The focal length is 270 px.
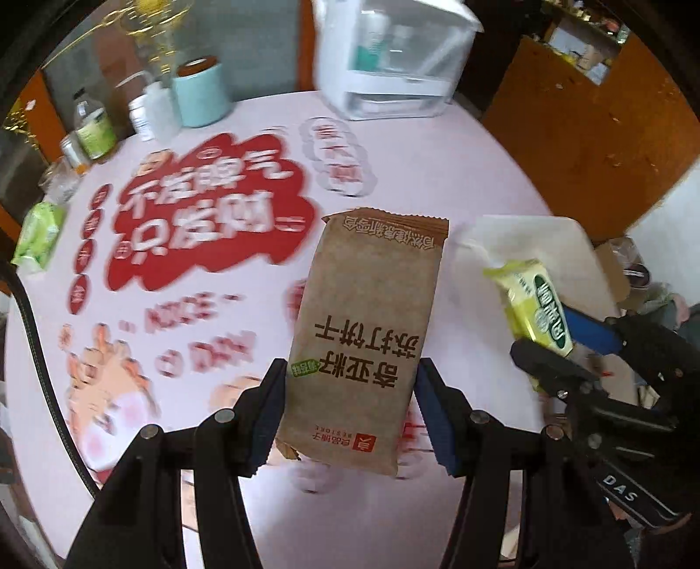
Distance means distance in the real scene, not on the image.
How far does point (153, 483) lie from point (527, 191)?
629 mm

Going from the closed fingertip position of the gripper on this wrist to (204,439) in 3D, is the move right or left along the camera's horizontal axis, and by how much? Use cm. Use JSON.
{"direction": "left", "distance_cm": 4.1}

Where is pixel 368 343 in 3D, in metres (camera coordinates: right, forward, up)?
(0.009, 0.115, -0.020)

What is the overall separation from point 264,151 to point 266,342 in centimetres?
30.8

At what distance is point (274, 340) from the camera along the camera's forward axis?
0.27m

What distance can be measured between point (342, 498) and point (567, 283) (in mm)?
450

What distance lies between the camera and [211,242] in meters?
0.30

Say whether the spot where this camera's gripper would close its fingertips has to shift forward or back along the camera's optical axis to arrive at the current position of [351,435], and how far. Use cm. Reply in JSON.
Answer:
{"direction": "back", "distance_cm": 2.4}

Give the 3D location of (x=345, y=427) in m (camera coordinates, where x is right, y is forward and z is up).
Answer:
(-0.001, 0.107, -0.057)

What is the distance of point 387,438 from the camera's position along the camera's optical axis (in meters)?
0.11

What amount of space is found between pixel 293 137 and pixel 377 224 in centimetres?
37.7

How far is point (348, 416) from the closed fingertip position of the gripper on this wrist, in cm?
2.8

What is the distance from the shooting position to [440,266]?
328 mm

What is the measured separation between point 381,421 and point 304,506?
0.19 m

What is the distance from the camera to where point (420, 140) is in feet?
1.43

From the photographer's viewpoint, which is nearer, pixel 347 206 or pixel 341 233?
pixel 341 233

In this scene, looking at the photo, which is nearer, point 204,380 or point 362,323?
point 362,323

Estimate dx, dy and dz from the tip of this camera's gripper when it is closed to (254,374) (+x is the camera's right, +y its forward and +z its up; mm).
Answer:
(-93, 121, -44)

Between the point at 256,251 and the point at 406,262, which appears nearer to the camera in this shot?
the point at 406,262

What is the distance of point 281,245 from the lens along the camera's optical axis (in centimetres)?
31.1

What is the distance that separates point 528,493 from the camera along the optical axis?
5.0cm

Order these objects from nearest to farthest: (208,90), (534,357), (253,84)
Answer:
(534,357), (208,90), (253,84)

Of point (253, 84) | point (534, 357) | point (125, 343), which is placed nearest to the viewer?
point (534, 357)

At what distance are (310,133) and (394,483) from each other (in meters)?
0.52

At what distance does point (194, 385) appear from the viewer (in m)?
0.24

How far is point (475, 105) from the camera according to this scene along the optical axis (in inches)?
80.84

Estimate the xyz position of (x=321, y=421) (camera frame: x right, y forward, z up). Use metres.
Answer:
(-0.012, 0.108, -0.054)
